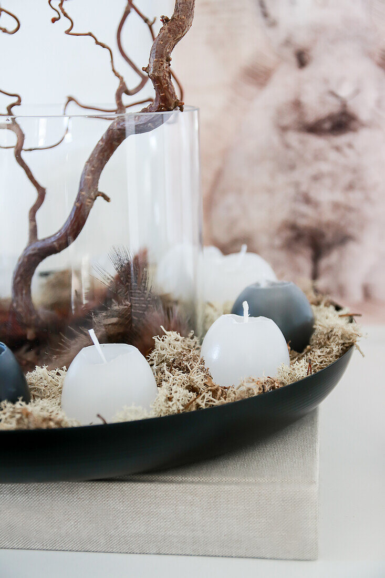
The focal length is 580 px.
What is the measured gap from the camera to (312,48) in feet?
3.19

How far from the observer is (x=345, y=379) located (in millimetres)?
662

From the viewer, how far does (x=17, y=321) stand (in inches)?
17.2

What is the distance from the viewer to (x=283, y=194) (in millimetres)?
1040

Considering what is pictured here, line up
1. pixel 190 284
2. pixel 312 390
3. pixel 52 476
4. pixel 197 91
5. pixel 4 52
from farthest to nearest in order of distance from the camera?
pixel 197 91 > pixel 4 52 > pixel 190 284 > pixel 312 390 > pixel 52 476

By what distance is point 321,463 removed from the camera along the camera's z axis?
47 cm

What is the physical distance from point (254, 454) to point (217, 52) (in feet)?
2.59

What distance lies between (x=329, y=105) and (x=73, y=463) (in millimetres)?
830

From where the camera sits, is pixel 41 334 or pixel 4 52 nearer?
pixel 41 334

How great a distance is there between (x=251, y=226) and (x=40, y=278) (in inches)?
26.7

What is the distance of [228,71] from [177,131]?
0.59m

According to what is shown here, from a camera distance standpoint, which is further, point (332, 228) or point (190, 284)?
point (332, 228)

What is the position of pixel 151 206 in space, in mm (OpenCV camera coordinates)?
(-33, -65, 459)

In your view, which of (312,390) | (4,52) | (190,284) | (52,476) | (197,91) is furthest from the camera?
(197,91)

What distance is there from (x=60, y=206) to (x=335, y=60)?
0.71 metres

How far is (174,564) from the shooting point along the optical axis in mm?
364

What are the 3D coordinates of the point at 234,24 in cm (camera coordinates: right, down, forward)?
(7, -44, 97)

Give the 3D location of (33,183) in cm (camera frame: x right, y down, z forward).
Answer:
(-12, -8, 43)

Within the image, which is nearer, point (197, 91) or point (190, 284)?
point (190, 284)

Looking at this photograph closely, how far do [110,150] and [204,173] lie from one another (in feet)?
2.12

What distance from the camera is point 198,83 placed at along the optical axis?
1.00 m

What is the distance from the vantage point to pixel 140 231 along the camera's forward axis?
17.9 inches

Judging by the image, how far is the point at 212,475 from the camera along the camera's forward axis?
0.37m
